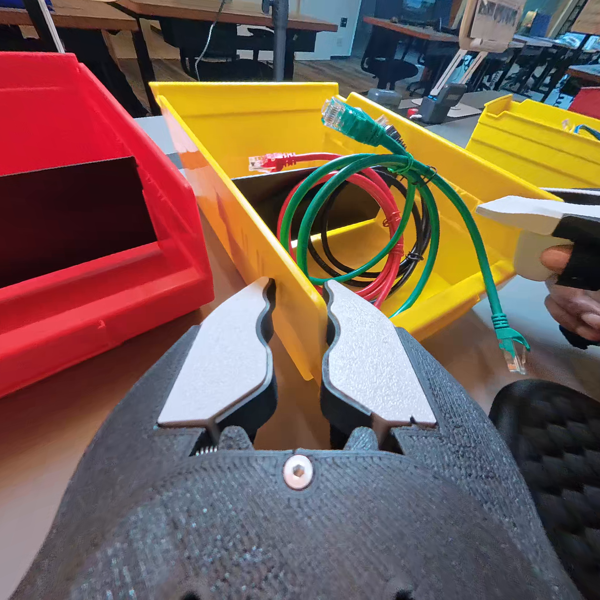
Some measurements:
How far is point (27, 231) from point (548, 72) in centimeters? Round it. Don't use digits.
seven hundred one centimetres
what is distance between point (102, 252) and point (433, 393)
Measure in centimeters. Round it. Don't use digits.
twenty-six centimetres
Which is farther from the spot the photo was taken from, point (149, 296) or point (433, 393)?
point (149, 296)
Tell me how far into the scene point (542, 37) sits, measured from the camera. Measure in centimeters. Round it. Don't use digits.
four hundred three centimetres
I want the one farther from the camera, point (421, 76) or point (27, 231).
point (421, 76)
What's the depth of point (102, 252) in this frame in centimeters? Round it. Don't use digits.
twenty-two centimetres
